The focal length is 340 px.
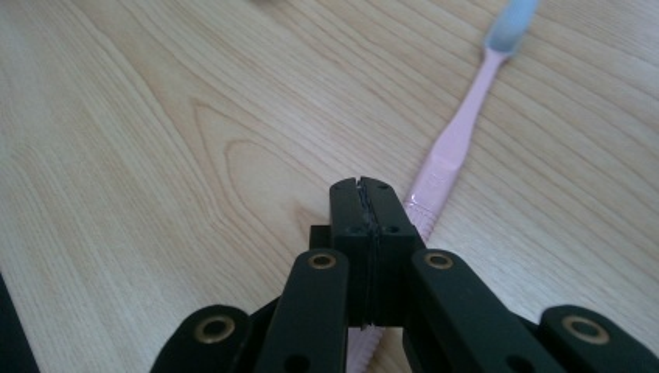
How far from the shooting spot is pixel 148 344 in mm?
113

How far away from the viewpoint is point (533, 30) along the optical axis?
5.57 inches

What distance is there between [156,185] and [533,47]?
0.165 meters

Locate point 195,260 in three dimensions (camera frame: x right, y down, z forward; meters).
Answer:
(-0.049, 0.027, 0.122)

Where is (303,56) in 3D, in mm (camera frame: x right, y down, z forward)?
(-11, -59, 153)

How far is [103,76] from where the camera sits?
0.167 m

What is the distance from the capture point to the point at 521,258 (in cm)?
10.8

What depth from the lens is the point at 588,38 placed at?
136mm

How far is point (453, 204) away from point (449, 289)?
0.203ft

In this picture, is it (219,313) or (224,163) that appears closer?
(219,313)

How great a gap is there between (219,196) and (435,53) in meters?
0.108

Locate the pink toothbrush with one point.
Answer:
[457,131]

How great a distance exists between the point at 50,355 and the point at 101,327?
0.019m

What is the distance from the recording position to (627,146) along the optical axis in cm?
11.7

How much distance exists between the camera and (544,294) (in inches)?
4.07

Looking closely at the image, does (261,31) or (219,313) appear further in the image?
(261,31)

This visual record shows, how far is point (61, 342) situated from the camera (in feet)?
0.385

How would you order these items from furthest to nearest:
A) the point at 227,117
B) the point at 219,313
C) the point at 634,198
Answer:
the point at 227,117
the point at 634,198
the point at 219,313
